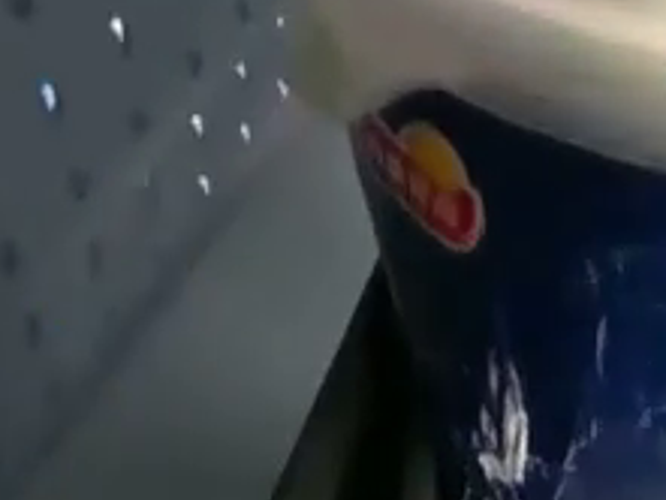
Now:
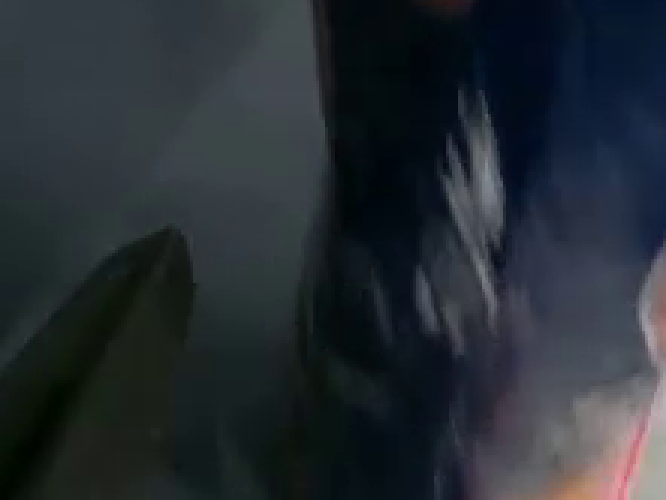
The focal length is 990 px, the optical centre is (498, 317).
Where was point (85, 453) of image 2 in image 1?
on the gripper
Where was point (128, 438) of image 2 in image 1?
on the gripper
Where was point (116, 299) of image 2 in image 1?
on the gripper
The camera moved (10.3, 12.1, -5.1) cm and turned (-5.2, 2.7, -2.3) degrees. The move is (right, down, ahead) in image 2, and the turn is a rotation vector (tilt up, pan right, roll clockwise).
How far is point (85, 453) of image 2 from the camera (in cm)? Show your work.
In image 1: it moves with the camera, so can't triangulate
Depth: about 9.2 cm
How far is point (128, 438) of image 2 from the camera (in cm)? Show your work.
In image 1: it moves with the camera, so can't triangulate
Depth: about 10.2 cm
